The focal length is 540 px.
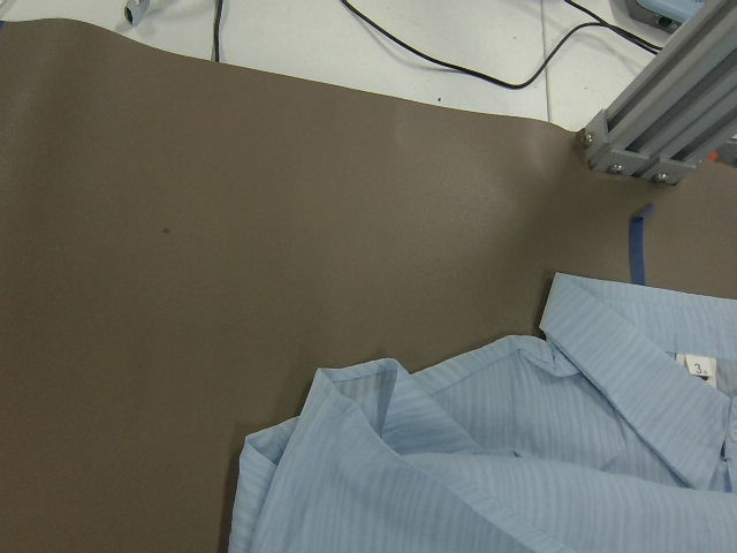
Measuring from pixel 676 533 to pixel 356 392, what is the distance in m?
0.182

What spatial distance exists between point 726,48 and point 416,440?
243 millimetres

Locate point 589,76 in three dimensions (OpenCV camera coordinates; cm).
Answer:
(22.2, -20.5, 53.9)

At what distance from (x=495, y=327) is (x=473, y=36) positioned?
1.161 ft

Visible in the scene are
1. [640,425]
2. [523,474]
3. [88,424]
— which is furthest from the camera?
[640,425]

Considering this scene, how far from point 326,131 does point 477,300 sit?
0.136m

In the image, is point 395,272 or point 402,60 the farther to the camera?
point 402,60

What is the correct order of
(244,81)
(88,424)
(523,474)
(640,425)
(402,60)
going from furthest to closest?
(402,60) > (244,81) > (640,425) > (523,474) > (88,424)

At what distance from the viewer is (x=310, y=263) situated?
29.3 centimetres

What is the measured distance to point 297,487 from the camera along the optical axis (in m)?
0.249

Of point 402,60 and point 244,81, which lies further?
point 402,60

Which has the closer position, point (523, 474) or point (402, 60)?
point (523, 474)

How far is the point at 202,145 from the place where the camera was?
30.6 centimetres

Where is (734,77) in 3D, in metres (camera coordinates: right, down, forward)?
(0.185, -0.103, 0.270)

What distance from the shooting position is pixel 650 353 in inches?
12.11

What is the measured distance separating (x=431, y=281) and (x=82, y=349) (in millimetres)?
181

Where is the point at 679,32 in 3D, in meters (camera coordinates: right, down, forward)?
(0.163, -0.130, 0.280)

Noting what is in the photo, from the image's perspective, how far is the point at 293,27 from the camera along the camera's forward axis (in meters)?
0.489

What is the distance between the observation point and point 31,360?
0.248 m

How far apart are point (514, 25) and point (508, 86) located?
0.082m

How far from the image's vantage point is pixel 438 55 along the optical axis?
51.1cm

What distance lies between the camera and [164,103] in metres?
0.311

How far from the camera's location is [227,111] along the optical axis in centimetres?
31.8
